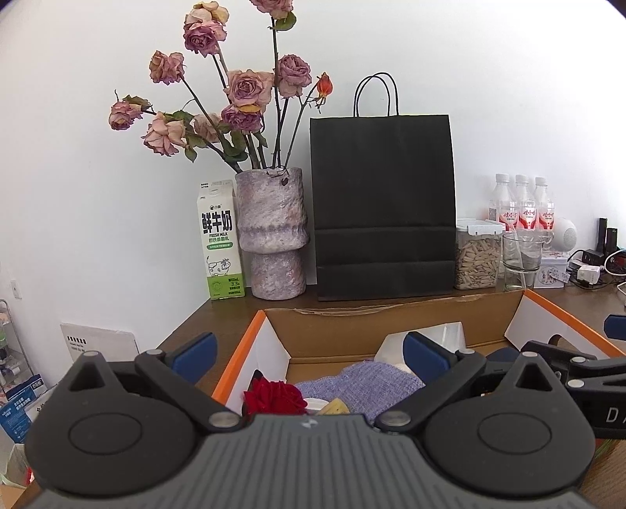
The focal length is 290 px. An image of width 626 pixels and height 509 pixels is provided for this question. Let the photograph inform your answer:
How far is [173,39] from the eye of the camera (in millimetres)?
532

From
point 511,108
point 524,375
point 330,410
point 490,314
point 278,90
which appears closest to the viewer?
point 524,375

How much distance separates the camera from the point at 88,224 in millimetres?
684

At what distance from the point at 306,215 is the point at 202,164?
28.5cm

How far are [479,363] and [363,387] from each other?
0.14 meters

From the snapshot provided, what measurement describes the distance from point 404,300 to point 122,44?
3.302 feet

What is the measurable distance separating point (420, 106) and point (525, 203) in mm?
317

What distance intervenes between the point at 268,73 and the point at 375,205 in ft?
0.93

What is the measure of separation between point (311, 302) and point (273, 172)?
0.789 ft

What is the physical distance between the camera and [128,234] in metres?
0.68

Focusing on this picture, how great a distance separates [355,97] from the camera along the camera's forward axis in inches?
19.79

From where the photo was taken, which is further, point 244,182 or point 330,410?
point 244,182

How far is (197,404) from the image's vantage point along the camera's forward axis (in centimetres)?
6.4

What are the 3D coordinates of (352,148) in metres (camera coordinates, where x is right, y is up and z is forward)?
(0.072, 0.196, 0.479)

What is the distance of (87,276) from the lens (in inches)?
28.66

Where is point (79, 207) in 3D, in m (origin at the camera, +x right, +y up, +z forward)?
(-0.706, 0.167, 0.674)

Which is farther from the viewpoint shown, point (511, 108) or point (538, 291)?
point (511, 108)

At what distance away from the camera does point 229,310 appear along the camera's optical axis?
0.52 metres

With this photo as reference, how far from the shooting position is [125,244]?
684 mm

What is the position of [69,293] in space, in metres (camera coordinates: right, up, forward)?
(-0.840, -0.109, 0.757)

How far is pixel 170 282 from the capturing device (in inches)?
27.28

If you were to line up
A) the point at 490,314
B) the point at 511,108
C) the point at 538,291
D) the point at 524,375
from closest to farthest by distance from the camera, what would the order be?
the point at 524,375, the point at 490,314, the point at 538,291, the point at 511,108

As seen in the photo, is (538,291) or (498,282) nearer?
(538,291)
